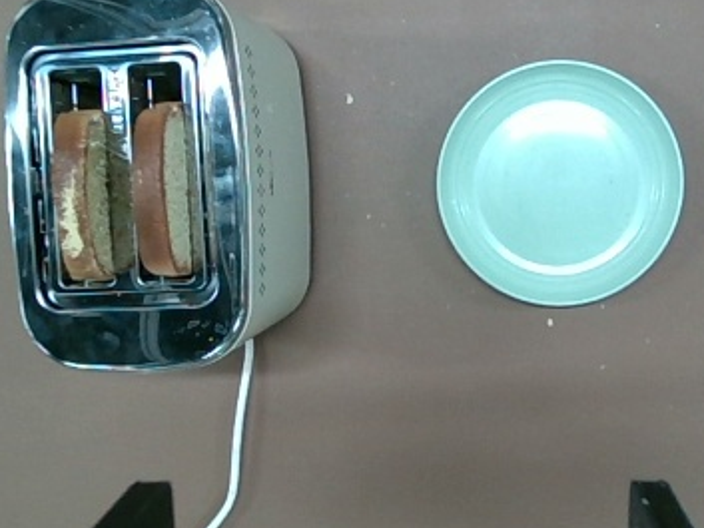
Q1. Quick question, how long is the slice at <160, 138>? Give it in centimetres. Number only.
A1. 10.1

